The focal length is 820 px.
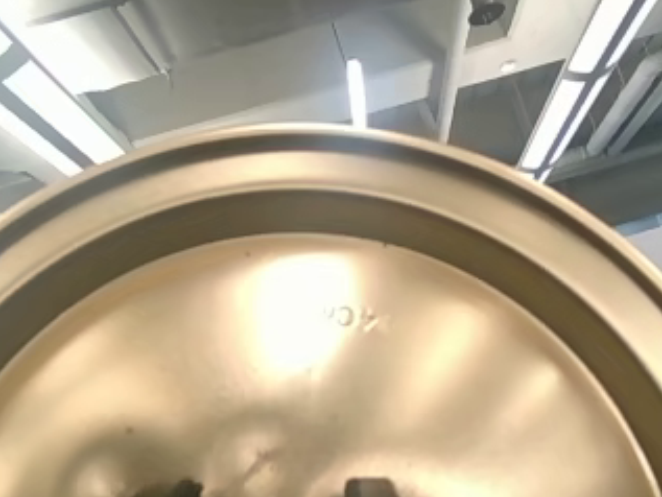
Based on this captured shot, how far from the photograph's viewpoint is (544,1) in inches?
126.19

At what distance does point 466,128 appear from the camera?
14.388 feet

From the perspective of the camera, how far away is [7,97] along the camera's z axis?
7.268 ft

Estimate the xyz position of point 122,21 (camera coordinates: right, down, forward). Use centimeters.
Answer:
(-57.6, -62.4, 231.9)

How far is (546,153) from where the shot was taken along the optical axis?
4105 millimetres

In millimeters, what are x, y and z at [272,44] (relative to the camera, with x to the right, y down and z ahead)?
(-208, -730, 3006)

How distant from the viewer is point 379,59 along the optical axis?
128.54 inches

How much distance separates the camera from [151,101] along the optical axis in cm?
318.2

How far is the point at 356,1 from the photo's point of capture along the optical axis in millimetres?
2510

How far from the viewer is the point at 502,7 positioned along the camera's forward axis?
10.189 ft

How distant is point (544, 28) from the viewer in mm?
3413
